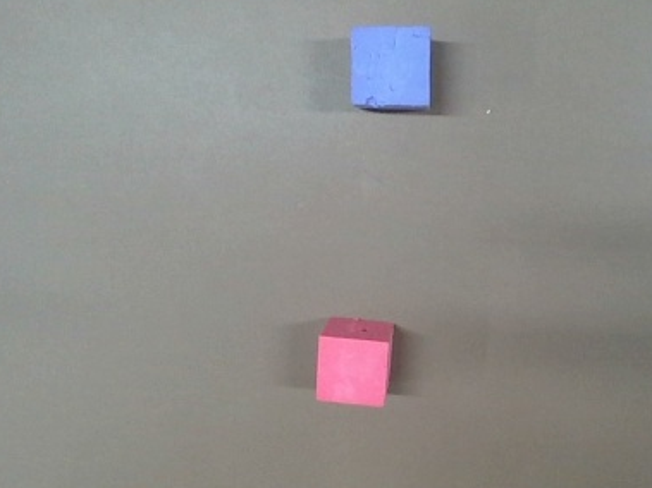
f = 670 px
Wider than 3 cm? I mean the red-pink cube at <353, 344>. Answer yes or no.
yes
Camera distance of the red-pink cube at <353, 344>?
~56.6 cm
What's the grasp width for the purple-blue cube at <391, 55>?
~6.1 cm
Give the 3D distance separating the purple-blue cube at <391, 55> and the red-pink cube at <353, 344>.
~23.5 cm
